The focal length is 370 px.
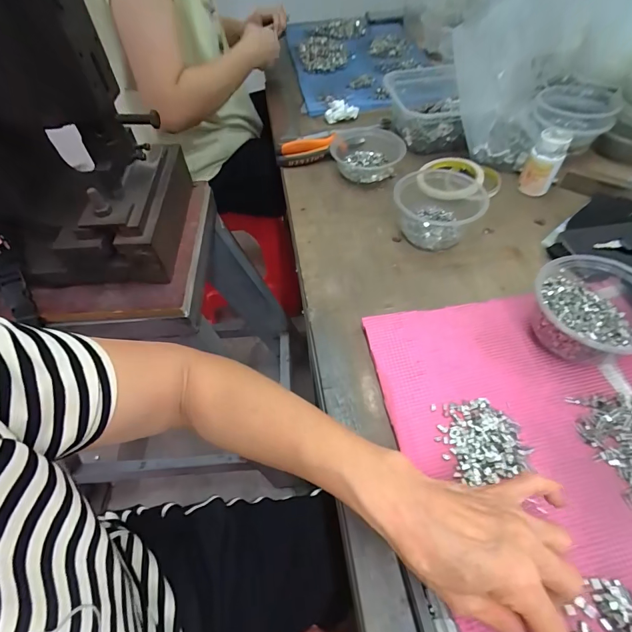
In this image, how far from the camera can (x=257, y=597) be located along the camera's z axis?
0.492m

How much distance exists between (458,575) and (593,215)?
0.508 meters

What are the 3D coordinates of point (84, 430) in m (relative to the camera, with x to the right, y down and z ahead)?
(-0.145, 0.071, 0.233)

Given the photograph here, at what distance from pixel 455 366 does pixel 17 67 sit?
50.1 centimetres

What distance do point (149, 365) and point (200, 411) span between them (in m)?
0.054

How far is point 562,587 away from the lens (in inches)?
9.24

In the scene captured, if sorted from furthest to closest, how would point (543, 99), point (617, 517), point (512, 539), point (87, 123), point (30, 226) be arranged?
1. point (543, 99)
2. point (30, 226)
3. point (87, 123)
4. point (617, 517)
5. point (512, 539)

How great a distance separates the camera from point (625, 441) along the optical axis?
329mm

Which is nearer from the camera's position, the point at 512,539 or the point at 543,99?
the point at 512,539

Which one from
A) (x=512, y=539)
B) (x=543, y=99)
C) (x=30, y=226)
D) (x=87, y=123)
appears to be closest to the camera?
(x=512, y=539)

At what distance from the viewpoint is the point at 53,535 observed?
200mm

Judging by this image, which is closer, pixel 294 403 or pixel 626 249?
pixel 294 403

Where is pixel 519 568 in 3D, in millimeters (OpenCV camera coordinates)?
(117, 145, 215)

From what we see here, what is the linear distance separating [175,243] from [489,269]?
45.2cm

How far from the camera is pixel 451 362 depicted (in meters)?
0.386

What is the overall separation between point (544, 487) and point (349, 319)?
245 millimetres

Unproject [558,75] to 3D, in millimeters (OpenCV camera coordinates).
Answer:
(396, -393, 610)

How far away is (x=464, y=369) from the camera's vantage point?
1.247ft

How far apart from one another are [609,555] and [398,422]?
0.180 m

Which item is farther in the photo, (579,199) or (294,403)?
(579,199)

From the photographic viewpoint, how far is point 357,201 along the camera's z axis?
564mm

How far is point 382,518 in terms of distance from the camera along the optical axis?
0.798 ft

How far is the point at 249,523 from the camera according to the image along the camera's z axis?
20.55 inches
